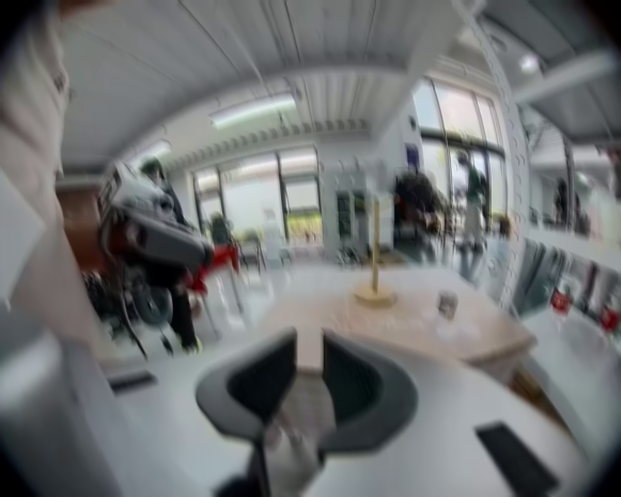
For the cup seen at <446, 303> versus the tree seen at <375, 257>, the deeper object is the tree.
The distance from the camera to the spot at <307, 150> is 3.48 m.
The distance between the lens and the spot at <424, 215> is 2.66 m.
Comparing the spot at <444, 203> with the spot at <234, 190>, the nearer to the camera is the spot at <444, 203>.
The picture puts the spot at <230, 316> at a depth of 1.71 m.
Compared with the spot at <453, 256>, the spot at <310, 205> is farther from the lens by 1.71 m.
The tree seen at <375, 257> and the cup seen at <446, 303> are 0.26 m apart.
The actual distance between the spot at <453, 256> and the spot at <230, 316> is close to 3.33 m.
